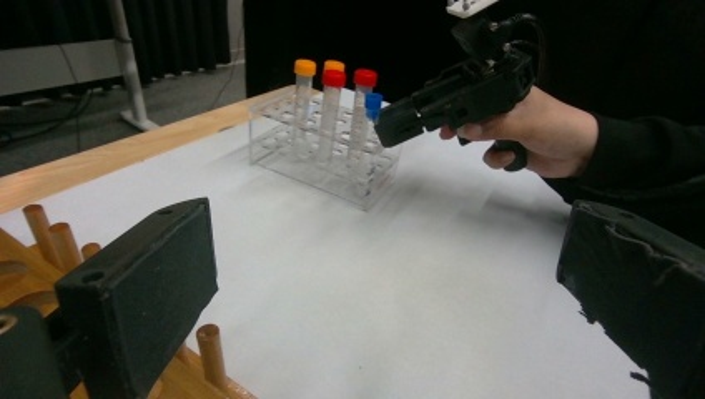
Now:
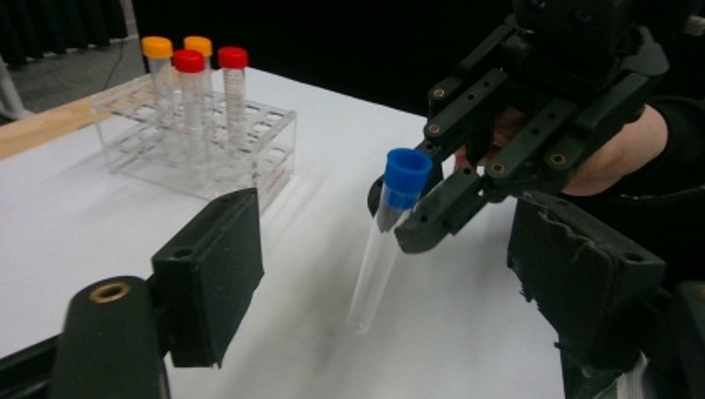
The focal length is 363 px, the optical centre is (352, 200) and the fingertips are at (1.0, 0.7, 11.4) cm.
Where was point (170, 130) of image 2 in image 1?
[309, 132]
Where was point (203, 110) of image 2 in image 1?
[334, 118]
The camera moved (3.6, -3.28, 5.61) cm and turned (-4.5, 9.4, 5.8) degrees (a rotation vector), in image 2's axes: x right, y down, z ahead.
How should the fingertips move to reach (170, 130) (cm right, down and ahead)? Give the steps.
Match in image 1: (309, 132)
Lens distortion: small
Corrected for the turn = (309, 132) rotated by (4.5, -9.4, -5.8) degrees = (237, 107)
Disparity in x = 237 − 170 = 67 px
Pixels from centre = 237 − 352 = -115 px
Depth = (focal length × move right − pixels from centre × move ahead) / disparity = (363 × 3.6 − (-115) × 5.61) / 67 = (1306.8 − (-645.15)) / 67 = 1951.95 / 67 = 29.1 cm
Right of the camera = (x − centre x) × depth / focal length = (170 − 352) × 29.1 / 363 = -14.6 cm
Down from the camera = (y − centre y) × depth / focal length = (130 − 200) × 29.1 / 363 = -5.6 cm
Offset = (right, down, depth) − fingertips = (-14.6, -5.6, 29.1) − (1.0, 0.7, 11.4) = (-15.6, -6.3, 17.7) cm
Between the fingers? no
